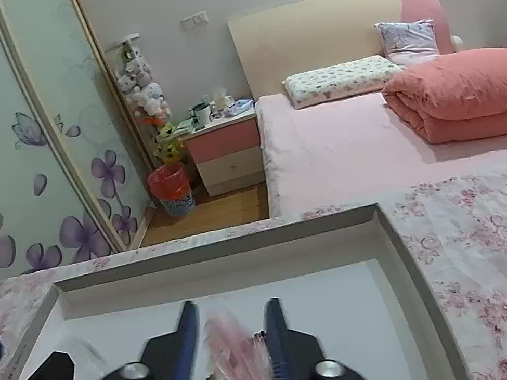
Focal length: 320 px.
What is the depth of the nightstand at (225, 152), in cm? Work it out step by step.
Real span ~ 45.7 cm
Opposite edges: (216, 119), (236, 189)
Span in the image = sqrt((236 - 216)**2 + (189 - 119)**2) = 73 px
Distance = focal length * real span / span in the image = 320 * 45.7 / 73 = 200.3 cm
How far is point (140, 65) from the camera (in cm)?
177.3
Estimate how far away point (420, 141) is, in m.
0.96
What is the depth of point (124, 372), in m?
0.07
